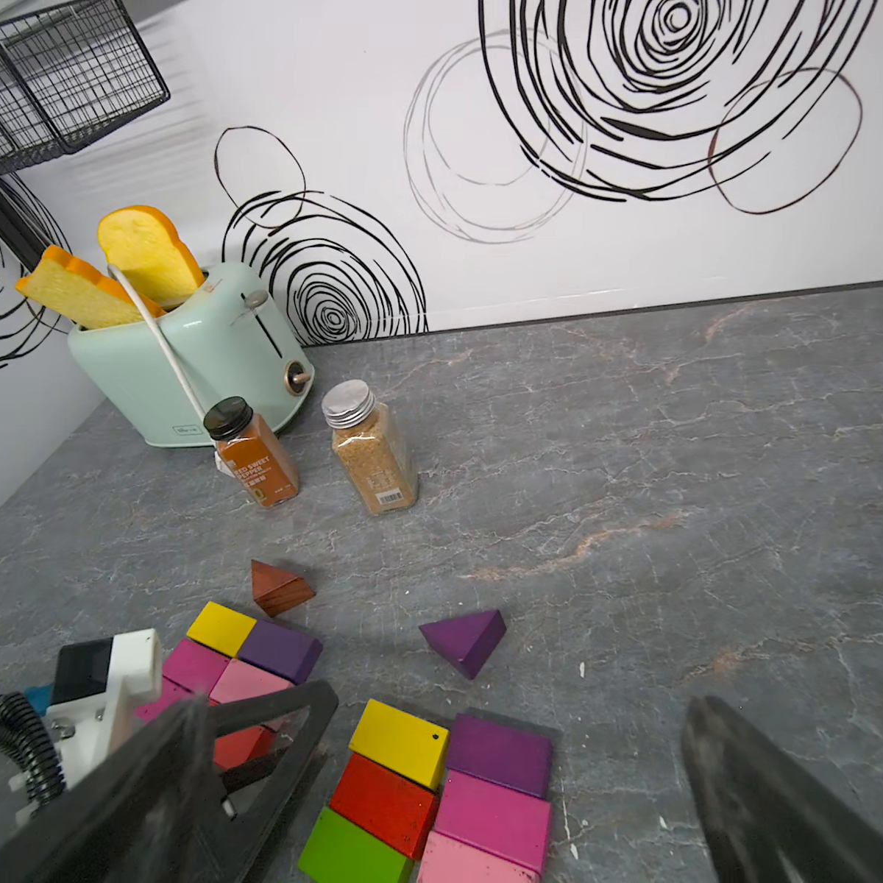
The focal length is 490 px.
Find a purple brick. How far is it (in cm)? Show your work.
Location: (501, 753)
Edges: (450, 740), (551, 769)
Span in the image = √((551 - 450)² + (769 - 740)²) = 105 px
Actual span ≈ 6.1 cm
Distance = focal length · actual span / span in the image = 490 · 6.1 / 105 = 28.5 cm
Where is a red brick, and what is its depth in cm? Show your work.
Location: (383, 803)
Edges: (339, 783), (429, 829)
Span in the image = √((429 - 339)² + (829 - 783)²) = 101 px
Actual span ≈ 6.1 cm
Distance = focal length · actual span / span in the image = 490 · 6.1 / 101 = 29.6 cm
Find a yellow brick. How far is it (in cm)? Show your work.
Location: (400, 742)
Edges: (358, 724), (444, 761)
Span in the image = √((444 - 358)² + (761 - 724)²) = 94 px
Actual span ≈ 6.2 cm
Distance = focal length · actual span / span in the image = 490 · 6.2 / 94 = 32.3 cm
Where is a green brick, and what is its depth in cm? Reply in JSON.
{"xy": [352, 853], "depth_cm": 27.8}
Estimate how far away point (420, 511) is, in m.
0.452
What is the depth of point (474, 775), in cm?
28.8
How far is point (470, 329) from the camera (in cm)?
65.4
